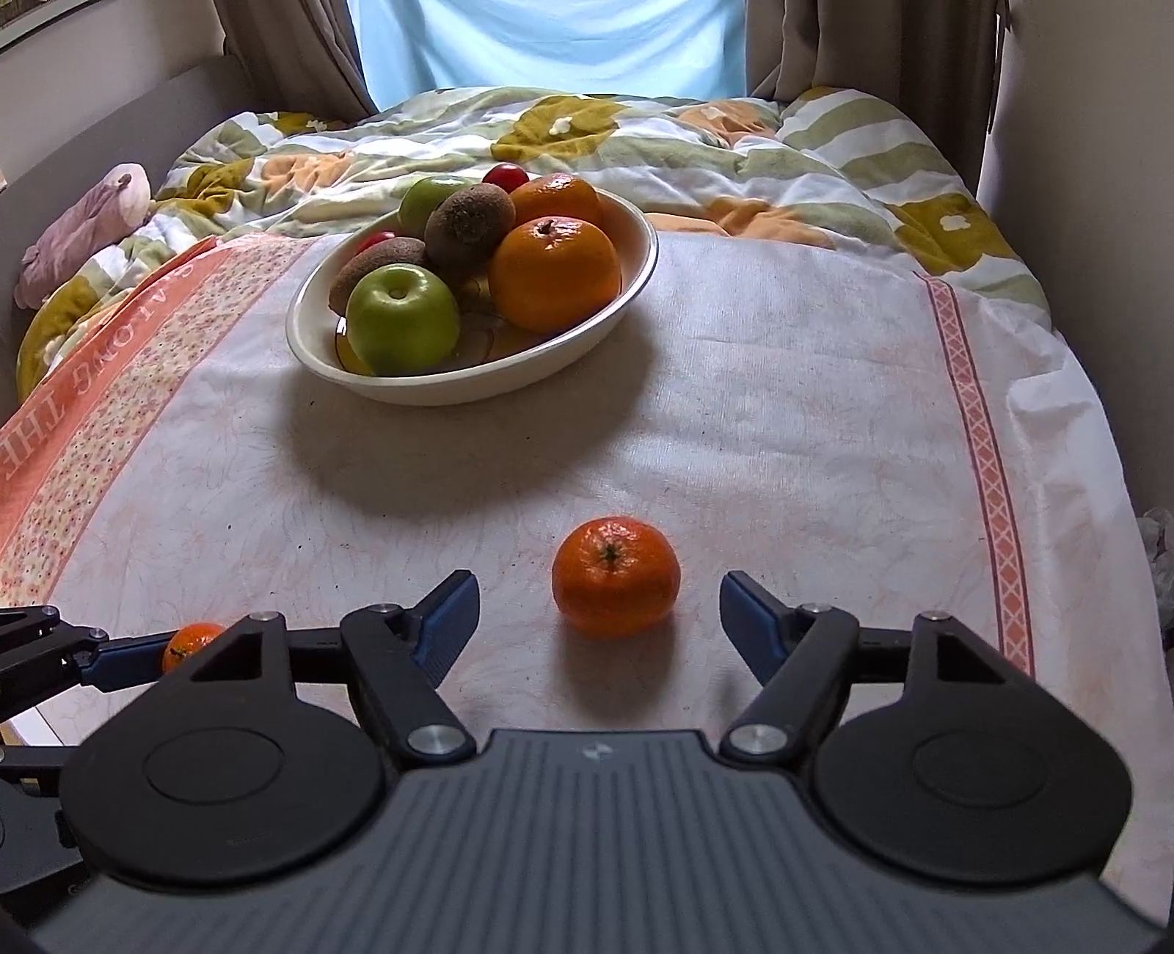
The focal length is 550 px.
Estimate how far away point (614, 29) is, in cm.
114.5
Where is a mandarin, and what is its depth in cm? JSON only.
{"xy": [617, 571], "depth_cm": 15.4}
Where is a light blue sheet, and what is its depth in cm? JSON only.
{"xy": [637, 48], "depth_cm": 117.4}
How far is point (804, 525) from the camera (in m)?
0.19
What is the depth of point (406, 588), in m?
0.19
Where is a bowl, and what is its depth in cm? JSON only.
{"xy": [312, 323], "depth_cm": 26.3}
